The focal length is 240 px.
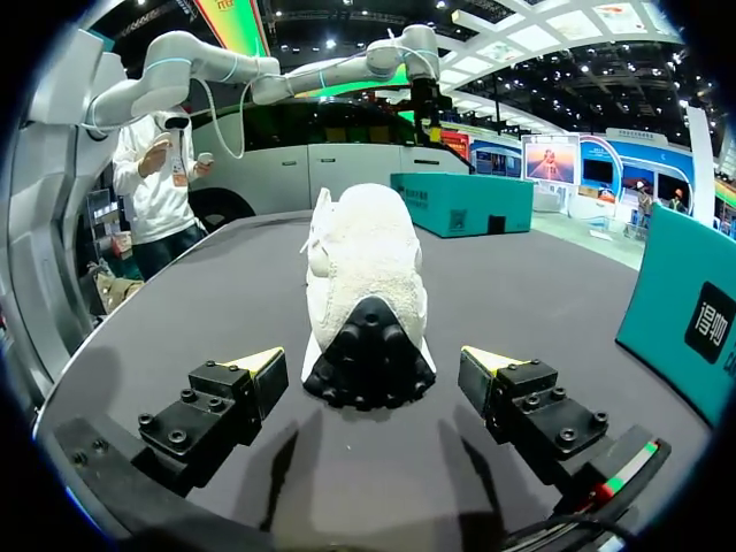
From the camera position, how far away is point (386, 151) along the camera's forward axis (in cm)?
257.5

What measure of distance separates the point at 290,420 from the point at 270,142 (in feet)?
9.088

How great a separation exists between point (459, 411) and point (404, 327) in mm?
69

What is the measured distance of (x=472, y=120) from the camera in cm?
574.0

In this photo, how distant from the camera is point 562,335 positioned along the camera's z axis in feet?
0.577

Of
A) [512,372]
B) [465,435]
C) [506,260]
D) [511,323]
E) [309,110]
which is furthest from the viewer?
[309,110]

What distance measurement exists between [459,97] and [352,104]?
191.25 inches

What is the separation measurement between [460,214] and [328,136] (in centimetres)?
241.2

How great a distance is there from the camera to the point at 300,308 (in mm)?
254

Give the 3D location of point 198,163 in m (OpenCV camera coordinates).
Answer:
(-0.795, -0.458, 0.830)

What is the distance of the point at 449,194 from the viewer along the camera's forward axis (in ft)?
1.563

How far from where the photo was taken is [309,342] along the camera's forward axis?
184 millimetres

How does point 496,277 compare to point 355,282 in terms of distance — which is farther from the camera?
point 496,277

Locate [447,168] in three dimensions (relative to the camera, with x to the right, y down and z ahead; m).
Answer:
(0.944, -1.219, 2.828)

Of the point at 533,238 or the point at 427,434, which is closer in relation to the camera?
the point at 427,434

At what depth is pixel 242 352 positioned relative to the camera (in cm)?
18.1

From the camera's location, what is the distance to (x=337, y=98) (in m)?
2.259

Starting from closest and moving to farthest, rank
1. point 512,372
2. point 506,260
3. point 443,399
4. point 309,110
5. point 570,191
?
point 512,372
point 443,399
point 506,260
point 309,110
point 570,191

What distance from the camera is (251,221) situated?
2.842ft

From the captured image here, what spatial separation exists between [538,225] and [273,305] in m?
4.873

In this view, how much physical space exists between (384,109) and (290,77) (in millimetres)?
2289

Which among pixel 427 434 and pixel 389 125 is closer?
pixel 427 434

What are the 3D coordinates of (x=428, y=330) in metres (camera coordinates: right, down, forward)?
(0.050, 0.060, 0.211)
